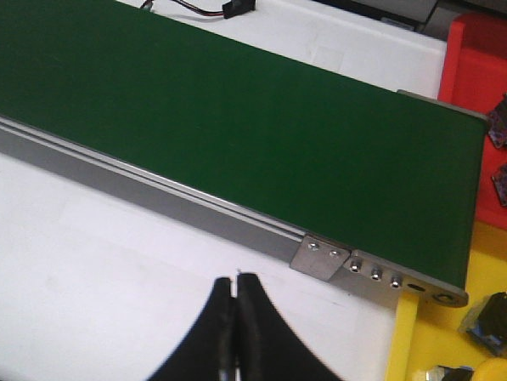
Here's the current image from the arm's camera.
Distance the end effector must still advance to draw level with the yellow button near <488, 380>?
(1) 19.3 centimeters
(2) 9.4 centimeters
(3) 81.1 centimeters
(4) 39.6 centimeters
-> 2
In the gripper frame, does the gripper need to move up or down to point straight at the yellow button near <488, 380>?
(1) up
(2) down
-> 2
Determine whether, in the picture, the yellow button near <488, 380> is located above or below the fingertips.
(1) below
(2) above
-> 1
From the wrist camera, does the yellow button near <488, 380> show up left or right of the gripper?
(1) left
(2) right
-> 2
